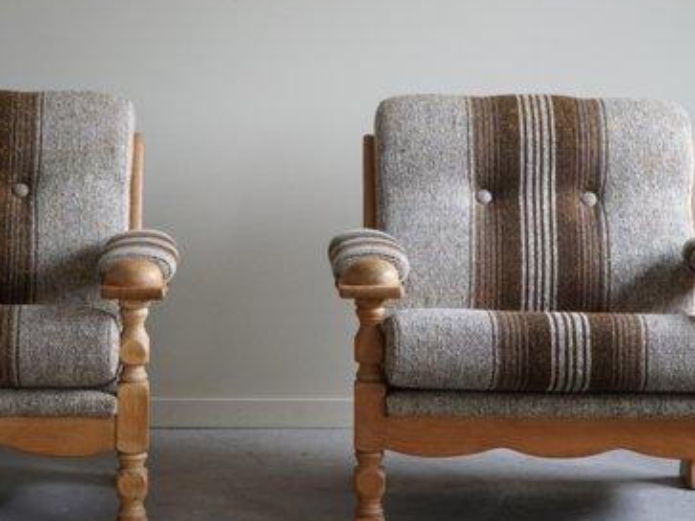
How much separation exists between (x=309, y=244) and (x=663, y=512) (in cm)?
117

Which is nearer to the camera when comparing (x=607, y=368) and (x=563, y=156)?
(x=607, y=368)

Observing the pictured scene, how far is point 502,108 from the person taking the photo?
3026 millimetres

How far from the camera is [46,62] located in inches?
136

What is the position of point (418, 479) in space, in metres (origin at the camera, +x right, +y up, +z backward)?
(0.16, -0.51, -3.09)

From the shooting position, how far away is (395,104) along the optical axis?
3.01 m

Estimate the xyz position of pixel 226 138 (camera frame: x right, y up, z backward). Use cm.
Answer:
(-32, 33, -351)

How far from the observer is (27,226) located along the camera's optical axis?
2.85 meters

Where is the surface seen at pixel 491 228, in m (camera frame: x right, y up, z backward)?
(0.32, 0.07, -2.95)

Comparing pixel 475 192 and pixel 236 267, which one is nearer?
pixel 475 192

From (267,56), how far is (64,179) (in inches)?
32.4

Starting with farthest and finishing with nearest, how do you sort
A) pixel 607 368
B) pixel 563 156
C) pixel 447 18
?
pixel 447 18 → pixel 563 156 → pixel 607 368

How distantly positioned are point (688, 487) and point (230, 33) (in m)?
1.62

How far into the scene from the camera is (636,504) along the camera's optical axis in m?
2.94

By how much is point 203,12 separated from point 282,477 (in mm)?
1254

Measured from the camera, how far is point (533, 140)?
9.84ft

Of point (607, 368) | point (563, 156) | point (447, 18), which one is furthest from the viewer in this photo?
point (447, 18)

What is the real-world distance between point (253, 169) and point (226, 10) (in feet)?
1.41

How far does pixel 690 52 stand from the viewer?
11.8ft

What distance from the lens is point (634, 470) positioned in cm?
323

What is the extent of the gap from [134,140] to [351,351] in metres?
0.91

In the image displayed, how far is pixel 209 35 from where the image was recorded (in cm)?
348
